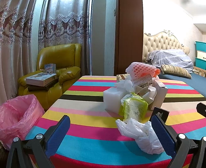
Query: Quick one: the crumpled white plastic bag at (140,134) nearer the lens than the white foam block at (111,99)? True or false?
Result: True
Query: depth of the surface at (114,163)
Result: 141 mm
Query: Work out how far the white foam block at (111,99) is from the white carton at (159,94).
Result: 149 mm
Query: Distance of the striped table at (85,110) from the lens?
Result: 316 mm
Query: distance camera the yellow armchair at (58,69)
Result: 1474 mm
